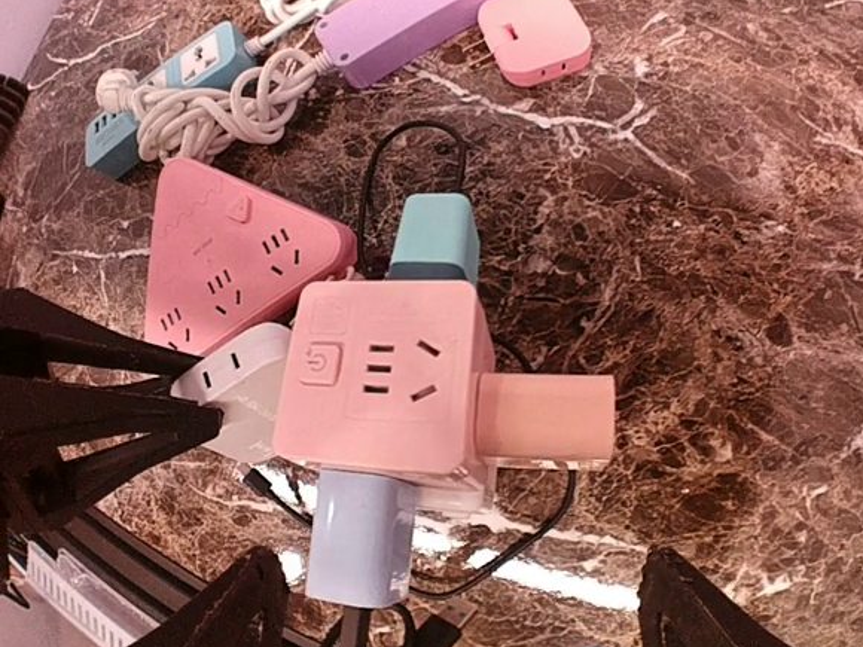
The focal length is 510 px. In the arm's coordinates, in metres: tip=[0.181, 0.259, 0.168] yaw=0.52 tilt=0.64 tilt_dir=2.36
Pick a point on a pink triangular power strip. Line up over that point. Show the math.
Pink triangular power strip: at (235, 252)
Going straight down, the gripper lands at: (527, 475)
Gap right in the image ≈ -0.152 m
Gap up in the image ≈ 0.117 m
Image right, in the arm's axes = (cos(yaw), sin(yaw)) = (cos(0.52), sin(0.52)) = (0.868, 0.497)
Image up, in the arm's axes = (-sin(yaw), cos(yaw)) = (-0.497, 0.868)
Move = gap right × image right + gap up × image up = -0.152 × (0.868, 0.497) + 0.117 × (-0.497, 0.868) = (-0.190, 0.026) m
New position = tip + move = (0.181, 0.259) + (-0.190, 0.026) = (-0.009, 0.285) m
Distance to move = √((-0.190)² + 0.026²) = 0.192 m
Lined up before the move (within 0.02 m)? 0.192 ≥ 0.02, so no
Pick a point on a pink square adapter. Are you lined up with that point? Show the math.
Pink square adapter: at (537, 36)
Going straight down, the gripper lands at: (527, 475)
Gap right in the image ≈ 0.017 m
Gap up in the image ≈ 0.241 m
Image right, in the arm's axes = (cos(yaw), sin(yaw)) = (cos(0.52), sin(0.52)) = (0.868, 0.497)
Image up, in the arm's axes = (-sin(yaw), cos(yaw)) = (-0.497, 0.868)
Move = gap right × image right + gap up × image up = 0.017 × (0.868, 0.497) + 0.241 × (-0.497, 0.868) = (-0.105, 0.218) m
New position = tip + move = (0.181, 0.259) + (-0.105, 0.218) = (0.076, 0.477) m
Distance to move = √((-0.105)² + 0.218²) = 0.242 m
Lined up (within 0.02 m)? 0.242 ≥ 0.02, so no
